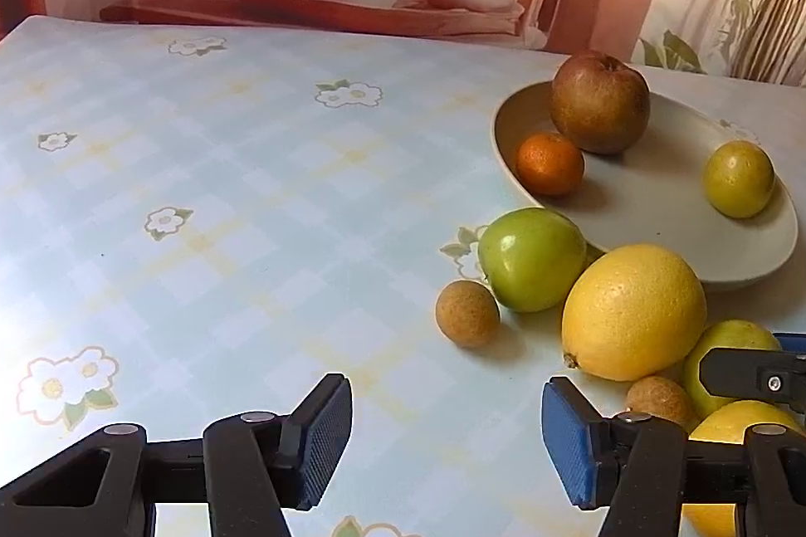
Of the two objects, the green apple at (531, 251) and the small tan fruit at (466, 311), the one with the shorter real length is the small tan fruit.
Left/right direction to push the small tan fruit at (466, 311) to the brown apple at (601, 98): right.
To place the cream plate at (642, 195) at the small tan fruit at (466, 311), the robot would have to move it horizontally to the left in the image.
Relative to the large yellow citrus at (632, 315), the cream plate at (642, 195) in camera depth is farther.
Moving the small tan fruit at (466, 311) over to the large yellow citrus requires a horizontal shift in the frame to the right.
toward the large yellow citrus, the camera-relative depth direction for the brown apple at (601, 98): closer
